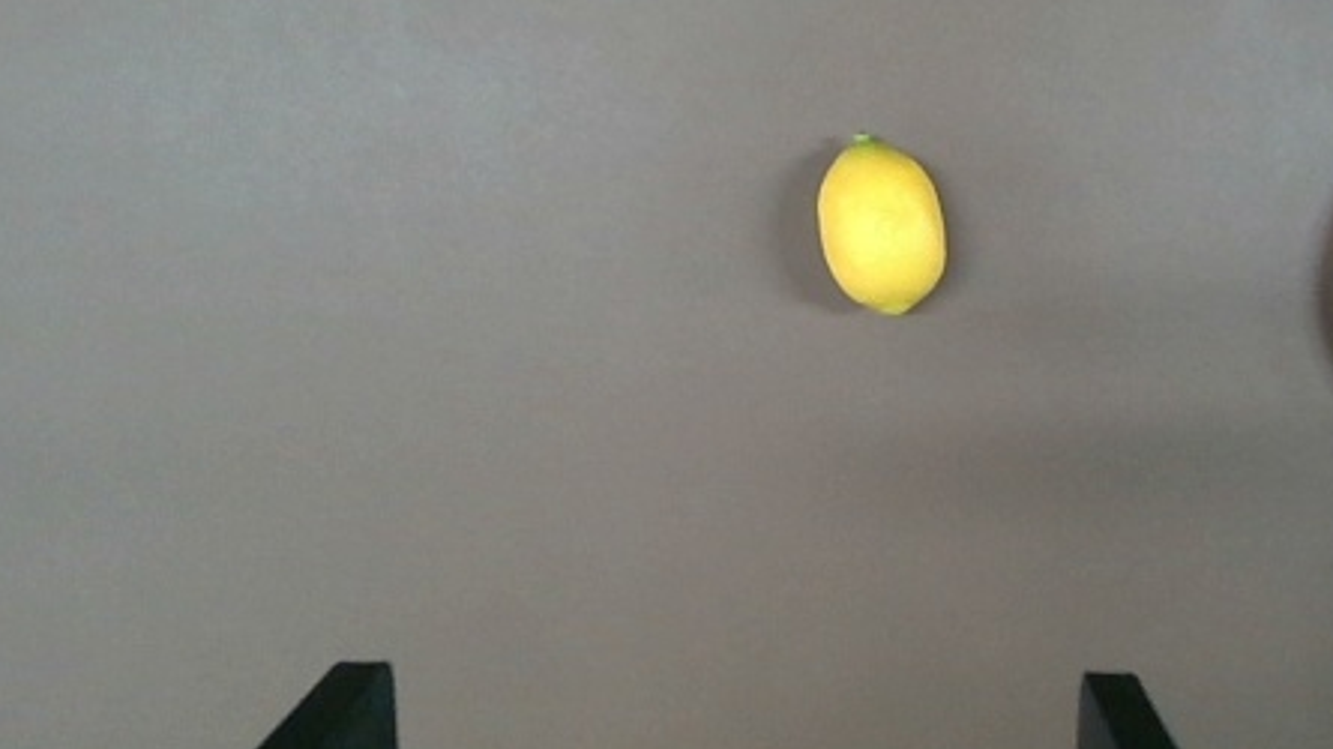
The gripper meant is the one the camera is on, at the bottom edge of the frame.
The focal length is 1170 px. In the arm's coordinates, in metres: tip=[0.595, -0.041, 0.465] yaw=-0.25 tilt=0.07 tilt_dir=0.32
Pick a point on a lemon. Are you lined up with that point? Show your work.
Lemon: pixel (879, 211)
Spot straight below the gripper: (744, 364)
Gap right in the picture: about 0.068 m
Gap up in the picture: about 0.080 m
Picture right, in the arm's axes = (cos(yaw), sin(yaw)) = (cos(-0.25), sin(-0.25)) = (0.969, -0.247)
Picture up, in the arm's axes = (-sin(yaw), cos(yaw)) = (0.247, 0.969)
Move = gap right * picture right + gap up * picture up = 0.068 * (0.969, -0.247) + 0.080 * (0.247, 0.969) = (0.086, 0.061) m
Target = tip + move = (0.595, -0.041) + (0.086, 0.061) = (0.681, 0.020) m
Length of the move = sqrt(0.086^2 + 0.061^2) = 0.105 m
Lined up (within 0.02 m)? 0.105 >= 0.02, so no
